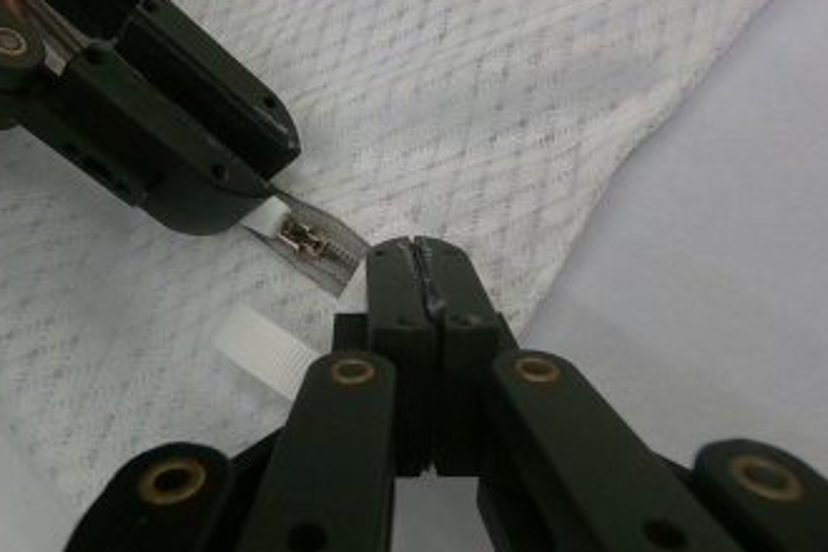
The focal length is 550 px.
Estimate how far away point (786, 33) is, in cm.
13.0
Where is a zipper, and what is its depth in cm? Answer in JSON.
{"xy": [312, 239], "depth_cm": 12.4}
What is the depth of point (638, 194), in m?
0.12
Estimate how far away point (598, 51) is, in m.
0.13
